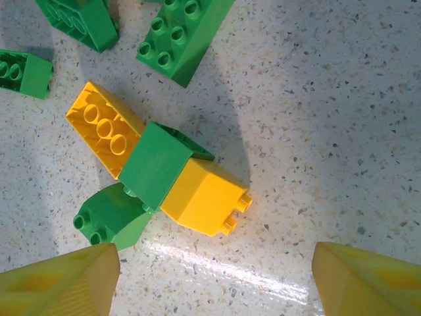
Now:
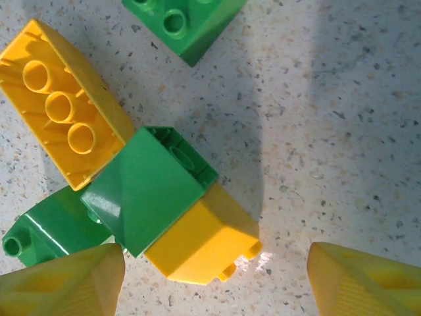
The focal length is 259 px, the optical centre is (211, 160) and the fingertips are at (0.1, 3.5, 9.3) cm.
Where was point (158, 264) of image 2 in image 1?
[170, 212]
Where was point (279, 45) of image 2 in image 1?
[238, 59]
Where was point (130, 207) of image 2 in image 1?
[148, 174]
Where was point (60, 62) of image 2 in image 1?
[104, 102]
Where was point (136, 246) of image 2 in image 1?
[155, 201]
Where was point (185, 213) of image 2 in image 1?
[182, 169]
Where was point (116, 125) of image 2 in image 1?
[138, 130]
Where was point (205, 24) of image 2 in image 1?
[183, 55]
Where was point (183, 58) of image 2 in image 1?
[176, 81]
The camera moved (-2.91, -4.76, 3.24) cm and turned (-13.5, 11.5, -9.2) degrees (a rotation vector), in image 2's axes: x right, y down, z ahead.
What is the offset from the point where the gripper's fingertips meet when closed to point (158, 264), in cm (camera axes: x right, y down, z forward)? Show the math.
Match in image 1: (170, 212)
Lens distortion: small
With the camera's turn undone = (170, 212) rotated by (13.5, -11.5, 9.2) degrees = (112, 140)
Disparity in y = 140 − 264 = -124 px
Pixels from centre = 140 − 160 = -20 px
Depth = (focal length × move down − pixels from centre × move ahead) ÷ disparity = (259 × (-4.76) − (-20) × 3.24) ÷ (-124) = (-1232.84 − (-64.8)) ÷ (-124) = -1168.04 ÷ (-124) = 9.4 cm
Right of the camera = (x − centre x) × depth ÷ focal length = (158 − 211) × 9.4 ÷ 259 = -1.9 cm
Down from the camera = (y − centre y) × depth ÷ focal length = (264 − 160) × 9.4 ÷ 259 = 3.8 cm
From the fingertips = (right, down, depth) − fingertips = (-1.9, 3.8, 9.4) − (0.1, 3.5, 9.3) = (-2.0, 0.3, 0.1) cm
Between the fingers? maybe
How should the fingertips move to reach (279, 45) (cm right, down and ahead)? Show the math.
Match in image 1: (238, 59)
Lens distortion: small
With the camera's turn undone = (238, 59) rotated by (13.5, -11.5, 9.2) degrees = (209, -16)
Disparity in x = 209 − 279 = -70 px
Pixels from centre = 209 − 211 = -2 px
Depth = (focal length × move right − pixels from centre × move ahead) ÷ disparity = (259 × (-2.91) − (-2) × 3.24) ÷ (-70) = (-753.69 − (-6.48)) ÷ (-70) = -747.21 ÷ (-70) = 10.7 cm
Right of the camera = (x − centre x) × depth ÷ focal length = (279 − 211) × 10.7 ÷ 259 = 2.8 cm
Down from the camera = (y − centre y) × depth ÷ focal length = (45 − 160) × 10.7 ÷ 259 = -4.8 cm
From the fingertips = (right, down, depth) − fingertips = (2.8, -4.8, 10.7) − (0.1, 3.5, 9.3) = (2.7, -8.3, 1.4) cm
Between the fingers? no
